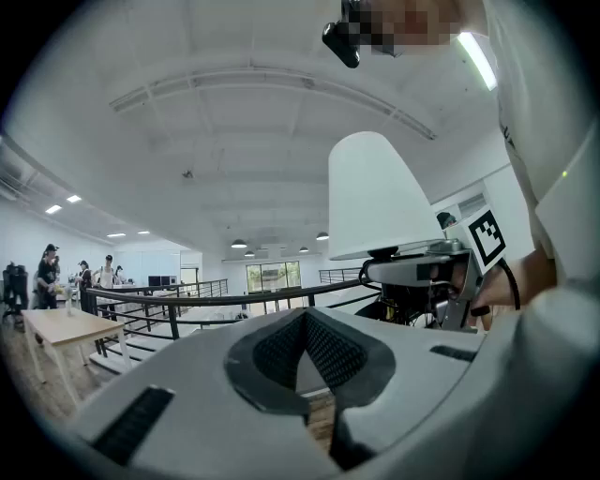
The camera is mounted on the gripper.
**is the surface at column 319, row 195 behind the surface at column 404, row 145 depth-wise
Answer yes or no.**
yes

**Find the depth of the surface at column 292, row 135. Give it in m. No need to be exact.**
2.5 m or so.

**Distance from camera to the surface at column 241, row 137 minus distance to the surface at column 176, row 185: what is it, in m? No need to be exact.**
Estimated -0.7 m.

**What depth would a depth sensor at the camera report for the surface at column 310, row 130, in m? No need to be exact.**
About 2.4 m.

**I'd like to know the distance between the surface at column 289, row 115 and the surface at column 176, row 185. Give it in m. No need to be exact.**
It comes to 3.4 m.

